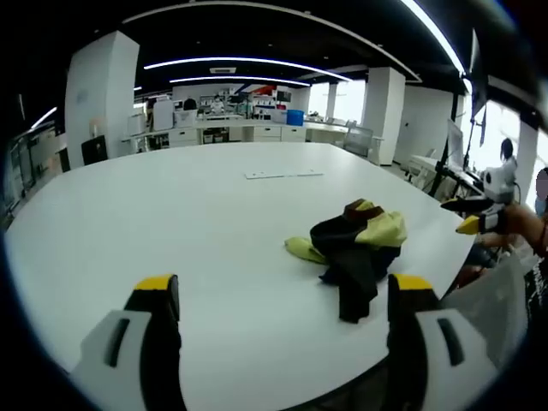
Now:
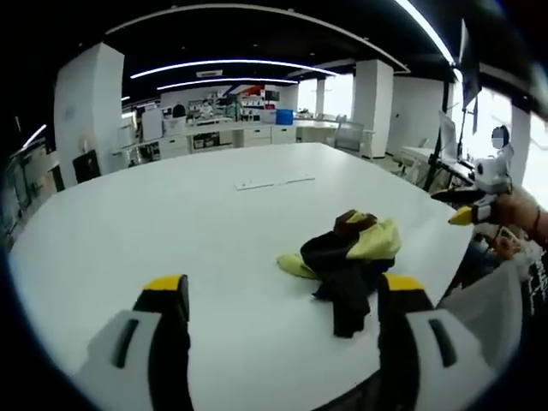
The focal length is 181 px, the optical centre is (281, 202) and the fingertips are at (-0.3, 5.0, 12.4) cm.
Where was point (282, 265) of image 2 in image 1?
[290, 247]
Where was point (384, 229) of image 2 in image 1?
[392, 219]
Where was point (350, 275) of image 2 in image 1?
[358, 259]
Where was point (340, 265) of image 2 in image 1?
[349, 249]
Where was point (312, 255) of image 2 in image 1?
[322, 238]
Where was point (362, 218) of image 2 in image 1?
[371, 207]
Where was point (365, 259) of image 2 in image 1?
[373, 244]
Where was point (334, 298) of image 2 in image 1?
[341, 283]
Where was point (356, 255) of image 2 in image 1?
[365, 239]
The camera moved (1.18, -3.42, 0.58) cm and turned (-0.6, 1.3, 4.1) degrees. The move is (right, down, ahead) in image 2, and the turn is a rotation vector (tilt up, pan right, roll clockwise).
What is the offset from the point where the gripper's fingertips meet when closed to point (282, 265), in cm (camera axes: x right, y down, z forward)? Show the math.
In image 1: (290, 247)
Lens distortion: small
Without the rotation = (290, 247) rotated by (0.6, -1.3, -4.1) degrees = (289, 244)
Disparity in y = 244 − 265 = -21 px
Pixels from centre = 244 − 202 = 42 px
Depth = (focal length × move down − pixels from centre × move ahead) / disparity = (181 × (-3.42) − 42 × 0.58) / (-21) = (-619.02 − 24.36) / (-21) = -643.38 / (-21) = 30.6 cm
Right of the camera ≈ 0.3 cm
Down from the camera ≈ 11.0 cm
From the fingertips = (right, down, depth) − fingertips = (0.3, 11.0, 30.6) − (-0.3, 5.0, 12.4) = (0.6, 6.0, 18.2) cm
Between the fingers? no
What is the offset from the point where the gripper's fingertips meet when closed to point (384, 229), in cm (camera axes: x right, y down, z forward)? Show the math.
In image 1: (392, 219)
Lens distortion: too large to triangulate
Depth ≈ 26.8 cm
Right of the camera ≈ 17.6 cm
Down from the camera ≈ 4.7 cm
From the fingertips = (right, down, depth) − fingertips = (17.6, 4.7, 26.8) − (-0.3, 5.0, 12.4) = (17.9, -0.3, 14.4) cm
Between the fingers? no
